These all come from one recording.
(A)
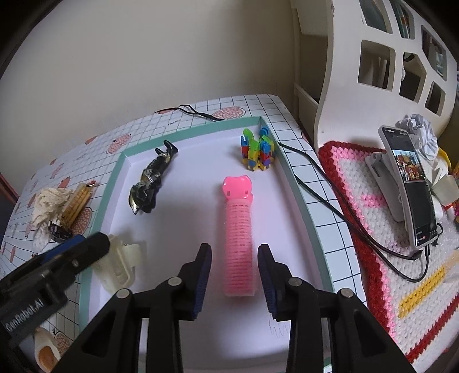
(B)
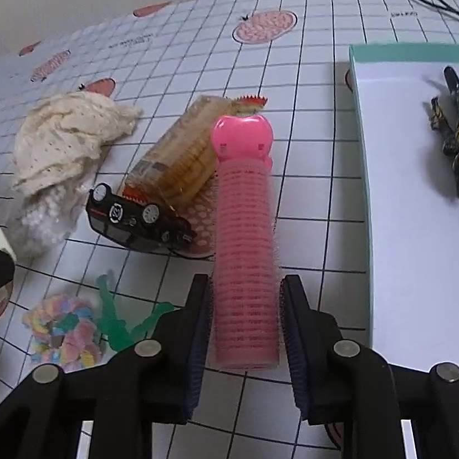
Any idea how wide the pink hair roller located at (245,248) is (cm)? Something like 2.2 centimetres.
